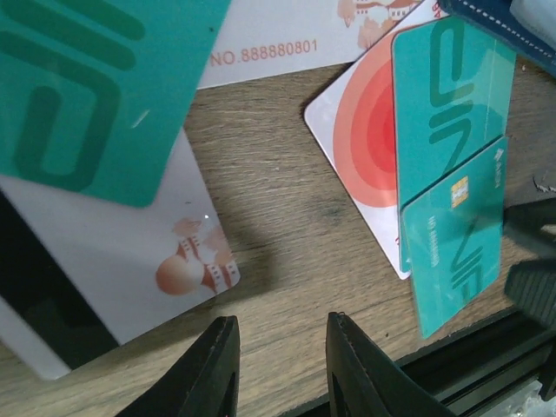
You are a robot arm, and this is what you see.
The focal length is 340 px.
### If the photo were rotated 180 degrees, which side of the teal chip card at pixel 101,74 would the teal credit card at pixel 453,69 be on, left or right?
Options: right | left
left

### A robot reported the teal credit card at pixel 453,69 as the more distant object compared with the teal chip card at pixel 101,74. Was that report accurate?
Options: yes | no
yes

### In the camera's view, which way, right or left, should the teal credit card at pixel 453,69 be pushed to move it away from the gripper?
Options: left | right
right

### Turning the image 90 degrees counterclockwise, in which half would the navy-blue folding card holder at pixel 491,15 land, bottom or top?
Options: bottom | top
top

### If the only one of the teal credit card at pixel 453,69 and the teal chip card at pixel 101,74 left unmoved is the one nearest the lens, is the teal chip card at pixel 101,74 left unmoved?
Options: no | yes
yes

